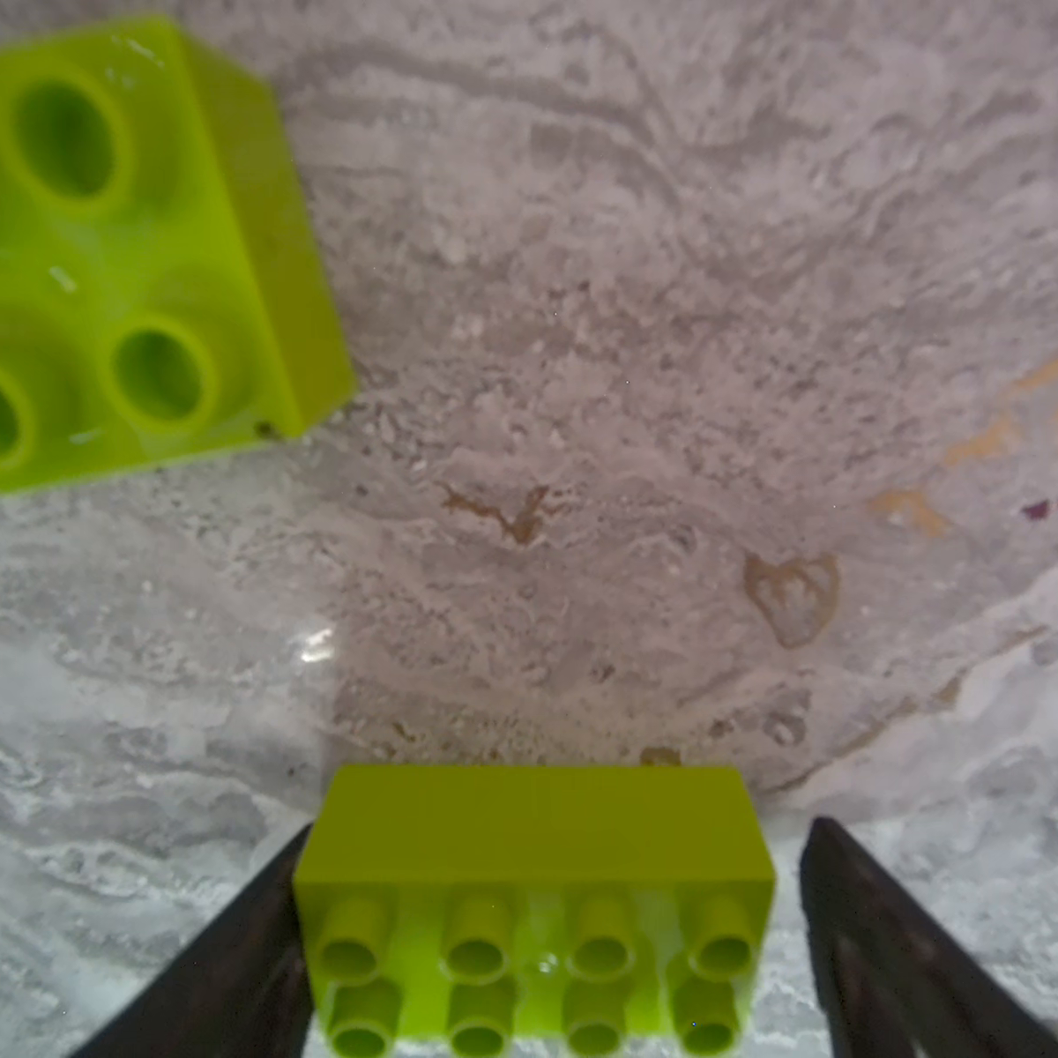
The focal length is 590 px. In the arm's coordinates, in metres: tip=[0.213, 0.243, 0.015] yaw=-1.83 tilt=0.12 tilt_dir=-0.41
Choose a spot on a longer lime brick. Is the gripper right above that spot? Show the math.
Longer lime brick: at (538, 880)
Going straight down, the gripper lands at: (564, 856)
Offset right in the image ≈ -0.004 m
Offset up in the image ≈ 0.011 m (as if seen from straight overhead; perspective puts the point's pixel below the landing spot)
Image right, in the arm's axes = (cos(yaw), sin(yaw)) = (cos(-1.83), sin(-1.83)) = (-0.256, -0.967)
Image up, in the arm's axes = (-sin(yaw), cos(yaw)) = (0.967, -0.256)
Move = offset right × image right + offset up × image up = -0.004 × (-0.256, -0.967) + 0.011 × (0.967, -0.256) = (0.012, 0.001) m
Target = tip + move = (0.213, 0.243) + (0.012, 0.001) = (0.225, 0.244) m
Distance to move = √(0.012² + 0.001²) = 0.012 m
Lined up (within 0.02 m)? 0.012 < 0.02, so yes
